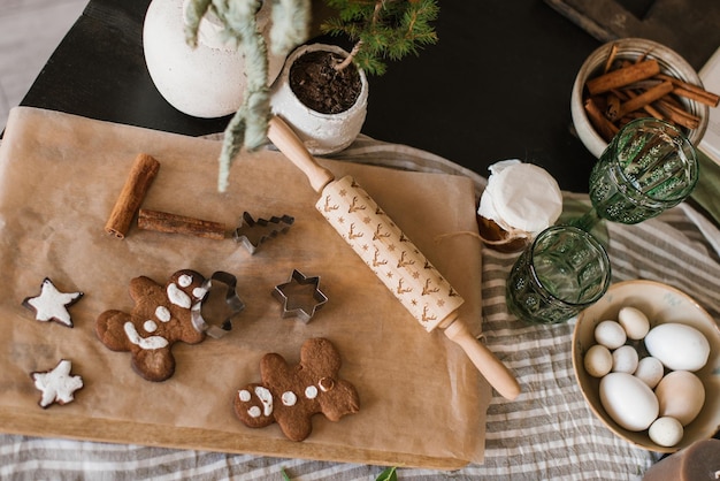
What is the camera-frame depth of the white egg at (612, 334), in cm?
99.3
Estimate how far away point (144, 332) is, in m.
0.84
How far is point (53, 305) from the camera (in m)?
0.81
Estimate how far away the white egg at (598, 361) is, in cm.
97.9
